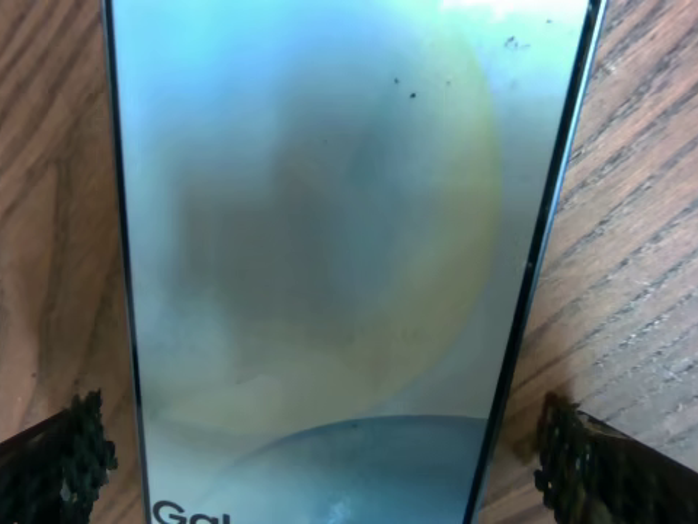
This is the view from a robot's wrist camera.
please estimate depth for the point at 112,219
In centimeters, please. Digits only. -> 9.5
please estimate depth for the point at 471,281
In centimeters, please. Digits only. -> 7.9
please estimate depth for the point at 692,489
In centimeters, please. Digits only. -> 6.4
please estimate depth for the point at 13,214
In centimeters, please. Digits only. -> 9.8
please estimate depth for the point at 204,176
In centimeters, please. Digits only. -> 7.7
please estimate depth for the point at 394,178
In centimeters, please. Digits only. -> 7.4
